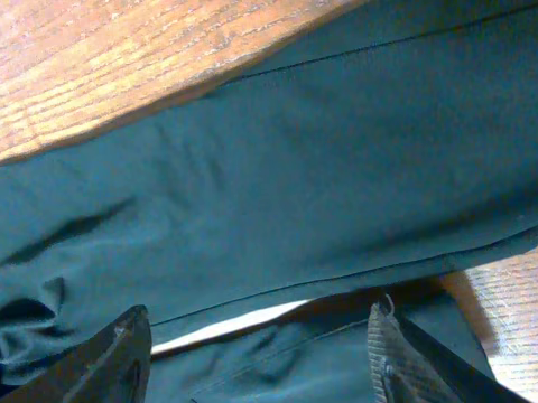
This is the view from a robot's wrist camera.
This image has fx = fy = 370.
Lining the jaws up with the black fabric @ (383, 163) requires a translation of 6.3 cm to the right and 1.2 cm up.
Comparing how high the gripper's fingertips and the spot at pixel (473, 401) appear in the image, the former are higher.
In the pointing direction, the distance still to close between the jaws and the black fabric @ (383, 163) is 10.2 cm.
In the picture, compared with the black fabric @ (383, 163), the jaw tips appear lower.
